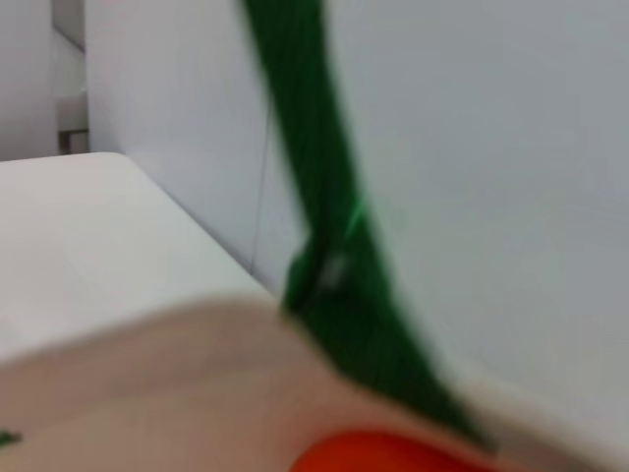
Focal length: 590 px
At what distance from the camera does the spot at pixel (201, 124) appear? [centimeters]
That's 54.6cm.
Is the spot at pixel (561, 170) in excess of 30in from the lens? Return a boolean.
False
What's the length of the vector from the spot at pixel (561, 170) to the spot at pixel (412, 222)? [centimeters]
approx 10.1cm
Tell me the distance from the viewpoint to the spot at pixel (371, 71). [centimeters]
About 36.0cm from the camera.
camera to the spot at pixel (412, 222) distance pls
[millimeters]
I'd estimate 356mm.
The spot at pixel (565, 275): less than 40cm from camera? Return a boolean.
True
